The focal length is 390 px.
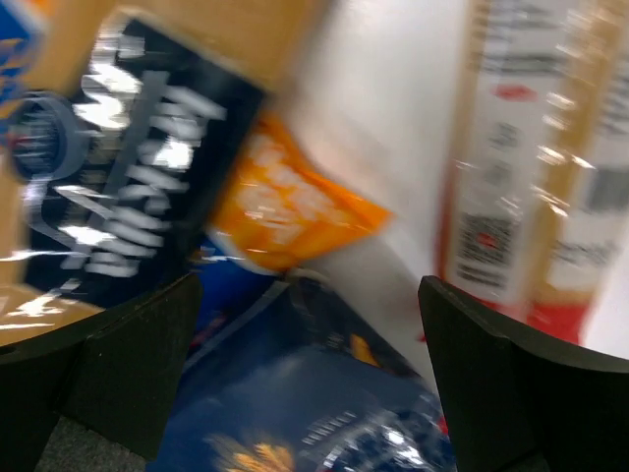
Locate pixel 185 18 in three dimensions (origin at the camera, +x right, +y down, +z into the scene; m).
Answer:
(-0.045, -0.070, 0.125)

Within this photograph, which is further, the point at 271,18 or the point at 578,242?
the point at 578,242

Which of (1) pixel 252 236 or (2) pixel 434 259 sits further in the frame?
(2) pixel 434 259

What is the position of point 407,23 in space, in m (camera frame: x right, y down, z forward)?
(0.036, -0.089, 0.163)

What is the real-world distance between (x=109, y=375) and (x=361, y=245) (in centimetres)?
13.9

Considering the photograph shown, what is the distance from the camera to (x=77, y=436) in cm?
7.7

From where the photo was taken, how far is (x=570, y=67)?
14.3cm

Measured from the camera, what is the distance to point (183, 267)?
6.27 inches

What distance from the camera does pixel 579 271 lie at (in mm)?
175

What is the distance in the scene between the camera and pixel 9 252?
138 millimetres

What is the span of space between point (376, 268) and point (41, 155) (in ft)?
0.511

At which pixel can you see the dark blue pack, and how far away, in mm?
(324, 393), 184 mm

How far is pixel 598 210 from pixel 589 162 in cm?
2.2

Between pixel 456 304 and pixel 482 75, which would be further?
pixel 482 75

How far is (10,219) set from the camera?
135mm

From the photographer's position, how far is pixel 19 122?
128mm

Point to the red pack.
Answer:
[531,167]

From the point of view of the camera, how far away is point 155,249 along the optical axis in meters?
0.149

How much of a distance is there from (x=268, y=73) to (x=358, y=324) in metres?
0.122
